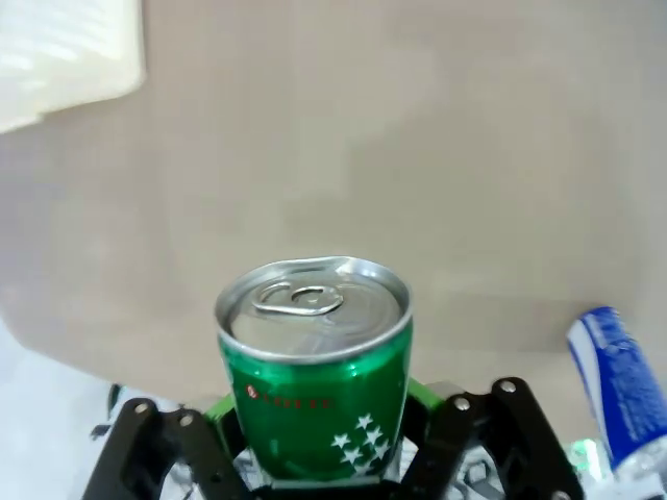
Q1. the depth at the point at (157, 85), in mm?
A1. Approximately 225 millimeters

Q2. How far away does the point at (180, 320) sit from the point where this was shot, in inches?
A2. Approximately 12.7 inches

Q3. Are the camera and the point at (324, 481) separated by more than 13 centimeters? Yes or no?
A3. No

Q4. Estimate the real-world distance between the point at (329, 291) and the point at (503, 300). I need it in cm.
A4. Approximately 19.3 centimeters

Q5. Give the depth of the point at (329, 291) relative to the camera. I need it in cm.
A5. Approximately 10.7 centimeters

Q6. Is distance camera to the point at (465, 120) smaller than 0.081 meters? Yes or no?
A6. No

